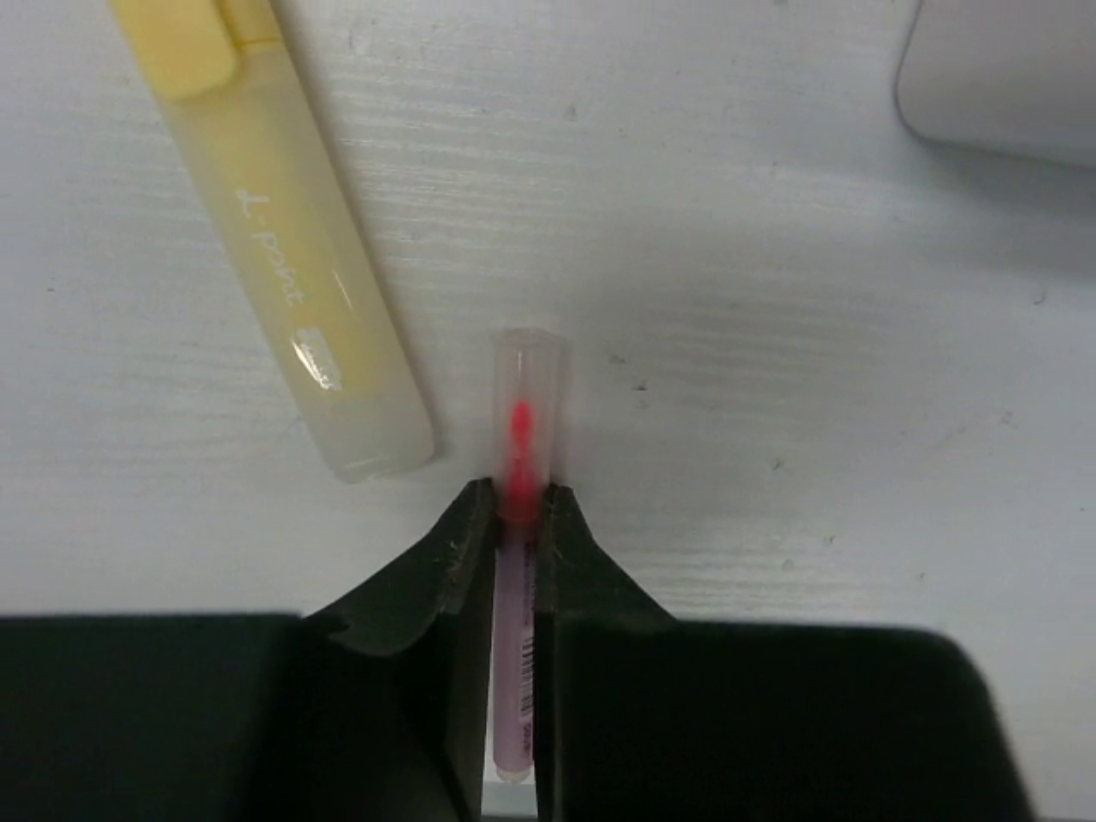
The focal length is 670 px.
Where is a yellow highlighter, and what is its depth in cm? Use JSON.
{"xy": [214, 60], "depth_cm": 10.3}
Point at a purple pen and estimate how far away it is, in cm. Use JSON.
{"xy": [526, 351], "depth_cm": 13.3}
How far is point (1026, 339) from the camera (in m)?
0.133
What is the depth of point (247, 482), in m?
0.146
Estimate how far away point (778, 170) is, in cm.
12.0
